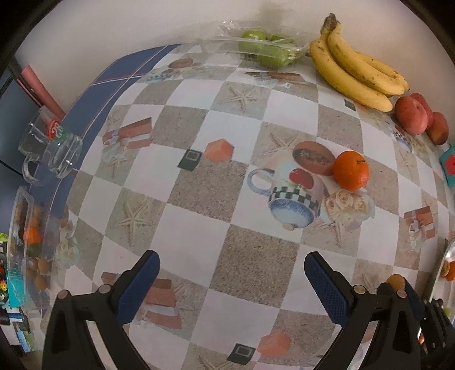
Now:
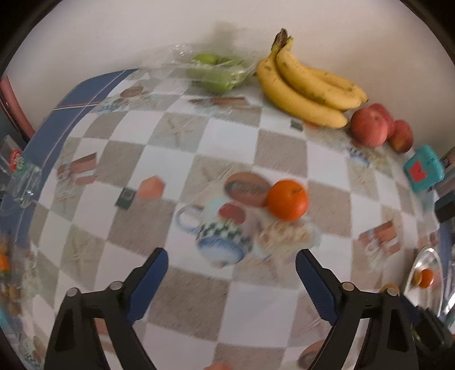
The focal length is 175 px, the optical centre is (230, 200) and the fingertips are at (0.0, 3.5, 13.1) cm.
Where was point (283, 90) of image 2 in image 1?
[336, 70]
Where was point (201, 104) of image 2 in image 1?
[259, 76]
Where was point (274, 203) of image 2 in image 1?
[341, 171]
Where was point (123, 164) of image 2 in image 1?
[184, 127]
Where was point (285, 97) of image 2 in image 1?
[338, 77]
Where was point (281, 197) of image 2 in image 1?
[348, 165]
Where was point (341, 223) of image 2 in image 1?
[391, 200]
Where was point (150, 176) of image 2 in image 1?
[217, 139]
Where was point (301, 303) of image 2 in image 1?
[356, 271]
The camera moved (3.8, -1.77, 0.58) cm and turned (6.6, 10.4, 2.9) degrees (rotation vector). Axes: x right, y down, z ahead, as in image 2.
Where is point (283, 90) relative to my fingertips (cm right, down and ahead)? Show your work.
Same point in image 1: (336, 70)
Lens distortion: too large to triangulate
Depth by eye ≈ 21.5 cm
Right of the camera ≈ 7.9 cm
Down from the camera ≈ -16.5 cm
Offset = (right, down, depth) - fingertips = (7.9, -16.5, 21.5) - (0.0, 3.5, 13.1) = (7.9, -20.0, 8.4) cm
Would the fingertips close on that exact spot? no
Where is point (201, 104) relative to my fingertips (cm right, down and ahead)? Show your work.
Same point in image 1: (259, 76)
Lens distortion: too large to triangulate
Depth by eye ≈ 23.2 cm
Right of the camera ≈ -4.3 cm
Down from the camera ≈ -14.4 cm
Offset = (right, down, depth) - fingertips = (-4.3, -14.4, 23.2) - (0.0, 3.5, 13.1) = (-4.3, -17.9, 10.1) cm
Would the fingertips close on that exact spot? no
